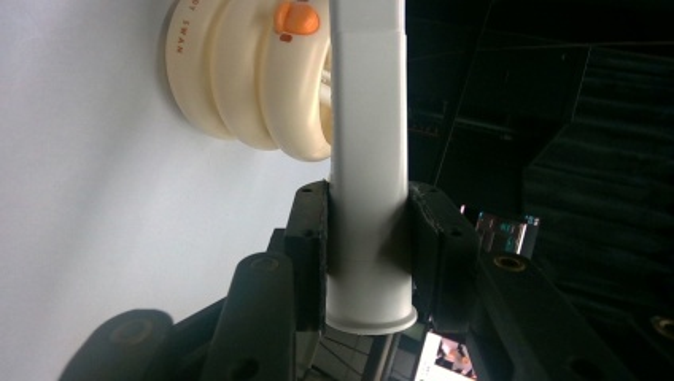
* **deeper object, the cream pot @ (245, 72) vs the point at (415, 29):** the point at (415, 29)
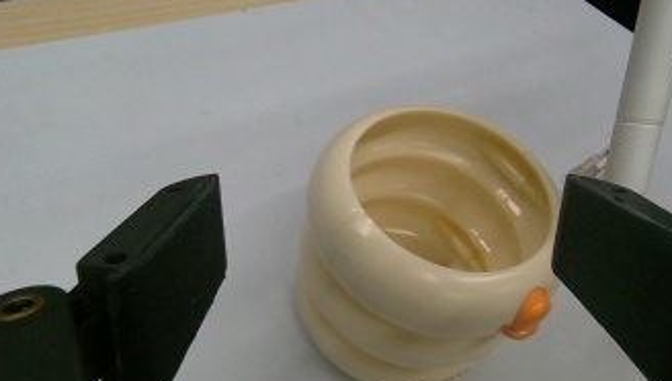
* **deeper object, the point at (13, 13) vs the point at (634, 322):** the point at (13, 13)
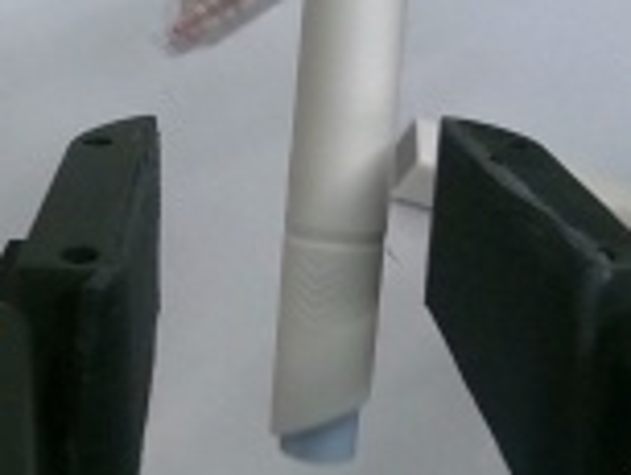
* **deeper object, the pen @ (356, 2) vs the point at (125, 80):** the point at (125, 80)
